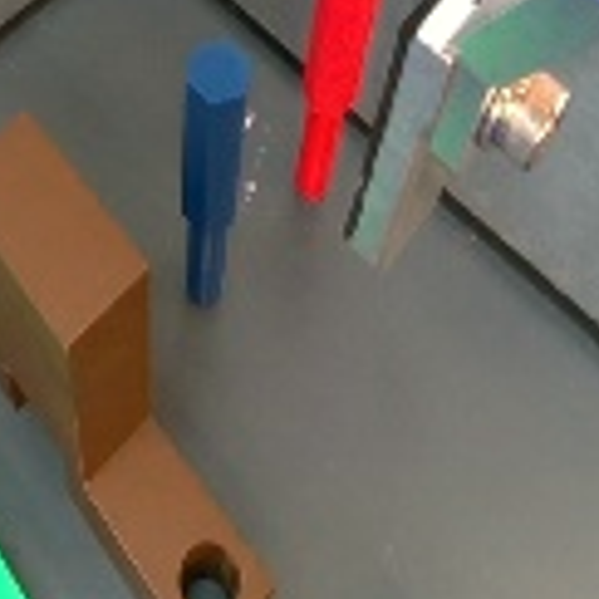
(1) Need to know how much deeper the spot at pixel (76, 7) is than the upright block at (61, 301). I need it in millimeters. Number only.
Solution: 183
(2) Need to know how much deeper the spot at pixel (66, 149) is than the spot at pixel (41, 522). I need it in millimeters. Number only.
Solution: 69
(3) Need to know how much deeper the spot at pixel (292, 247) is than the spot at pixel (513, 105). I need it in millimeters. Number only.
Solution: 224
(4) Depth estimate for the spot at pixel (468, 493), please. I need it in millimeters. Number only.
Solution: 313
